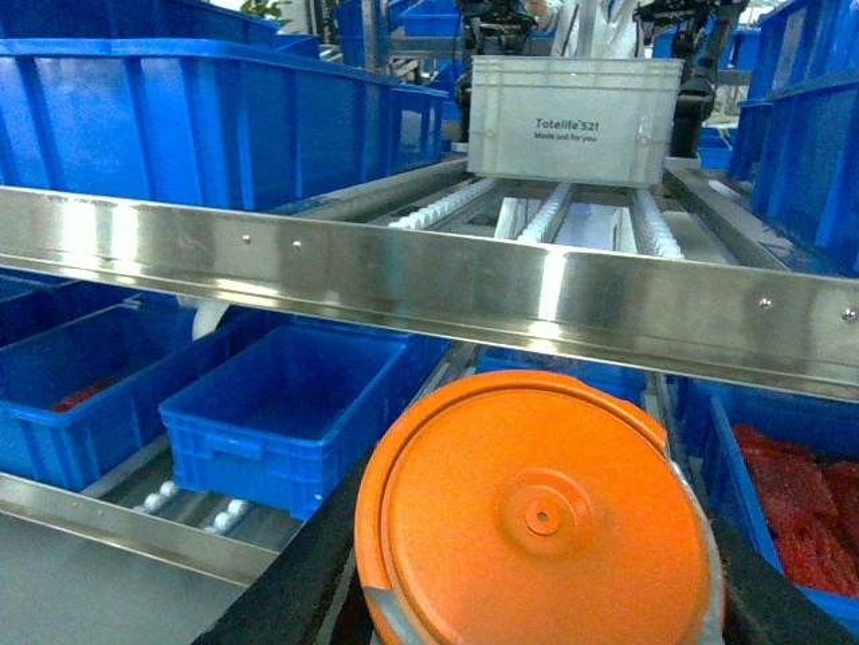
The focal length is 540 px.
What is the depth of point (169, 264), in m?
0.59
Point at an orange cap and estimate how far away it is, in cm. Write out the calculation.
Pixel: (457, 470)
Opposite edges: (356, 507), (699, 507)
Size in the image = 699 - 356 = 343 px
True size: about 4.2 cm
Depth = focal length * true size / size in the image = 540 * 4.2 / 343 = 6.6 cm
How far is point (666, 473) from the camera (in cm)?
6.9
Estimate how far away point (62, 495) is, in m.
0.94
